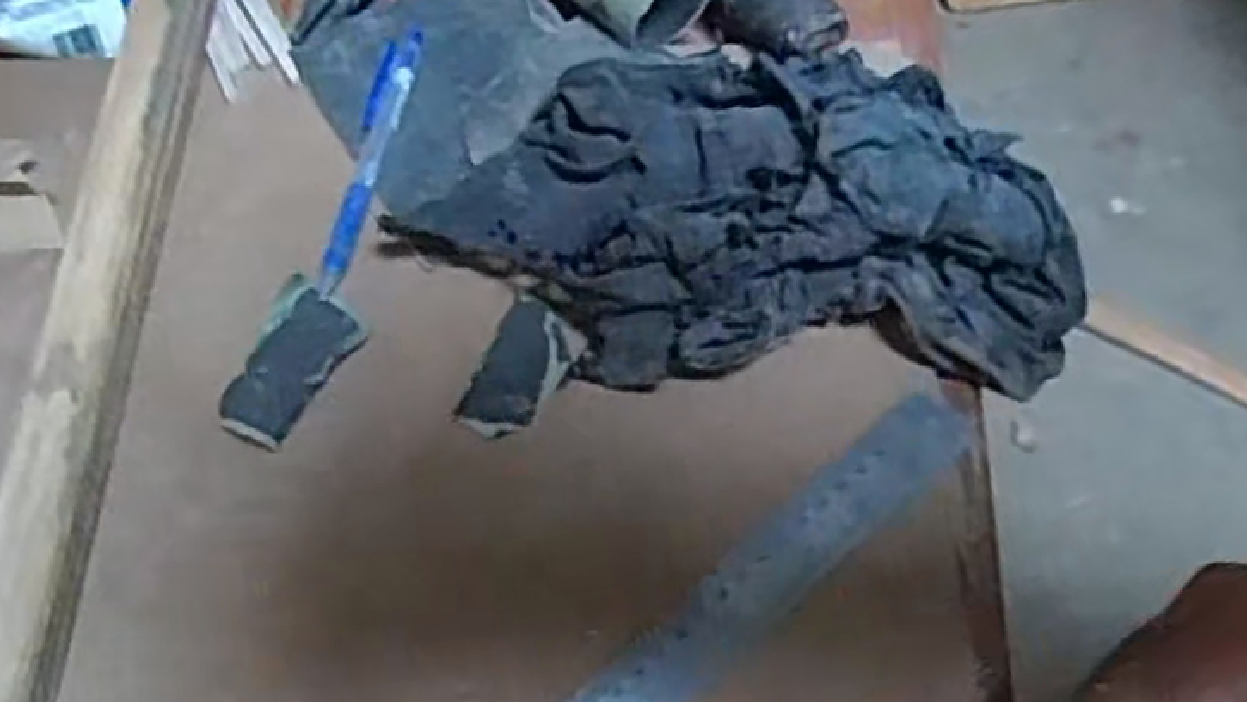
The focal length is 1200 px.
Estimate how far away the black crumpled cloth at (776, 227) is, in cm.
45.5
